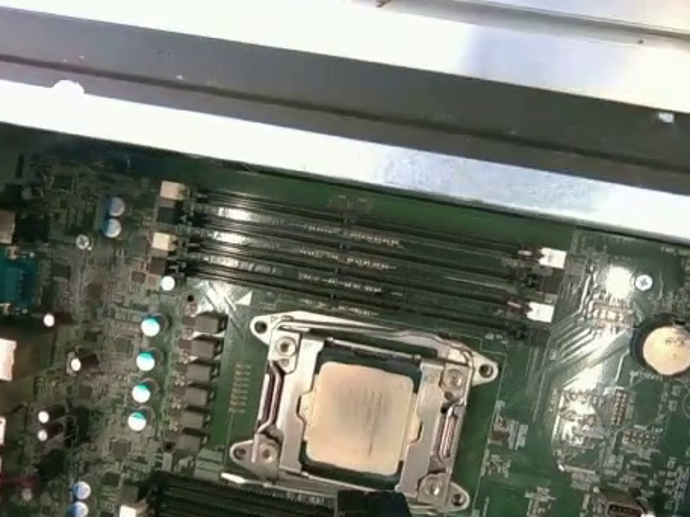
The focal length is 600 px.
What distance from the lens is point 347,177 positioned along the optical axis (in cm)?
9.7

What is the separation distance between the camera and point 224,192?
250 millimetres

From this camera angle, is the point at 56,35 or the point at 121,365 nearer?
the point at 56,35

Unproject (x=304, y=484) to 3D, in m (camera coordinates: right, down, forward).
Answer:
(-0.017, 0.097, 0.252)

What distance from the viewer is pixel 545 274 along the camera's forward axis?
0.227 m

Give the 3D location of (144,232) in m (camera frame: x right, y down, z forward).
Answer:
(-0.086, -0.011, 0.255)

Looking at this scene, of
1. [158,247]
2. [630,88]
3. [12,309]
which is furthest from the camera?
[12,309]

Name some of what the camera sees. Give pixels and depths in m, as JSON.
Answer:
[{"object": "cpu", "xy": [359, 417], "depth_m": 0.243}]

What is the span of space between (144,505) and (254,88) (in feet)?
0.694

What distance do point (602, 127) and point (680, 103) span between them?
12 mm

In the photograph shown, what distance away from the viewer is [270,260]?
25.0cm

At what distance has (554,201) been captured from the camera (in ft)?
0.312

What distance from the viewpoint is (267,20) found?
9.6 cm

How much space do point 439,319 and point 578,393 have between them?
6.5cm

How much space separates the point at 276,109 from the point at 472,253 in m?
0.160

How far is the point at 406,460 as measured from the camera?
24.3cm

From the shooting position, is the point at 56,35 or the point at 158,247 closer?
the point at 56,35

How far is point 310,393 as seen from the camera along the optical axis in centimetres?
24.6
